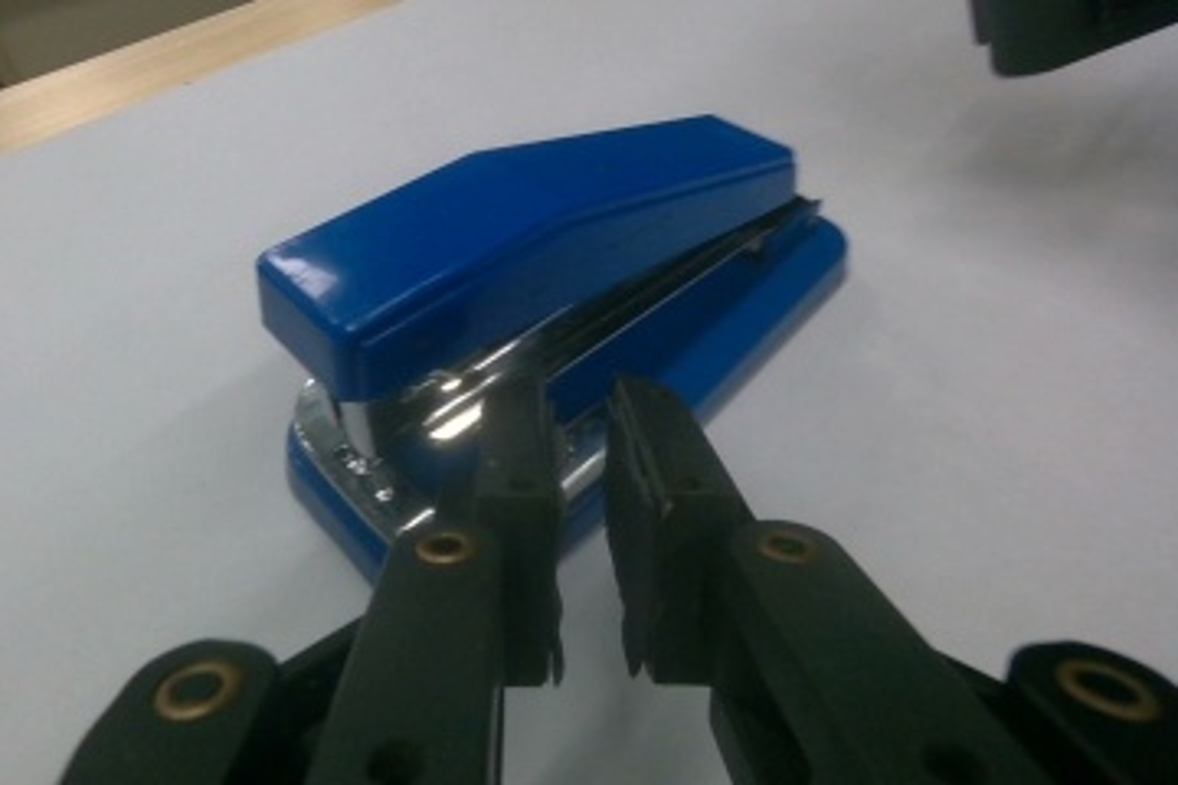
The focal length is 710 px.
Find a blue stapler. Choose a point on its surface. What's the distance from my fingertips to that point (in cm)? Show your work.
Where the fingertips would meet: at (568, 440), depth: about 11.4 cm
Blue stapler: at (580, 260), depth: about 11.1 cm
Ahead = object depth - fingertip depth = 11.1 - 11.4 = -0.3 cm
Right of the fingertips: about 0.2 cm
Down from the fingertips: about -2.8 cm
Total distance = sqrt(ahead^2 + right^2 + down^2) = sqrt((-0.3)^2 + 0.2^2 + (-2.8)^2) = 2.8 cm
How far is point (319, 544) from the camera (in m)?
0.133
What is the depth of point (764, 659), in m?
0.062
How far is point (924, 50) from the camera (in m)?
0.247
